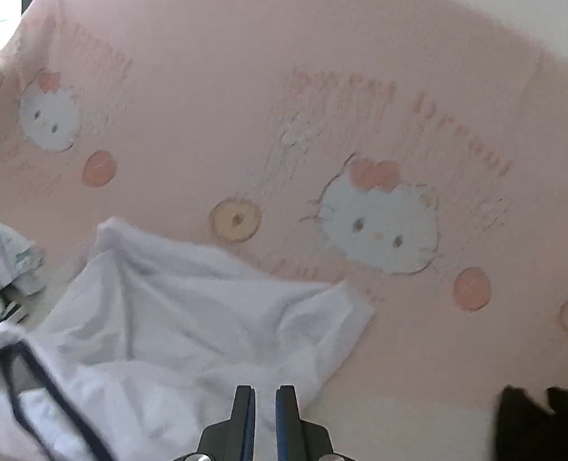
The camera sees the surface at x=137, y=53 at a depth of 43 centimetres.
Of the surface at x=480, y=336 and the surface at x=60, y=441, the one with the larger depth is the surface at x=480, y=336.
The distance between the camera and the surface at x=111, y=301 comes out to 33 centimetres.
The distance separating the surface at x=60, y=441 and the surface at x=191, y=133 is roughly 41 centimetres.
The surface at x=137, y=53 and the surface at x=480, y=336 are 65 centimetres apart.
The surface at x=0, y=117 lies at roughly 42 centimetres from the camera.
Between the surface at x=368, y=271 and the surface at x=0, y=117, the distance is 66 centimetres.
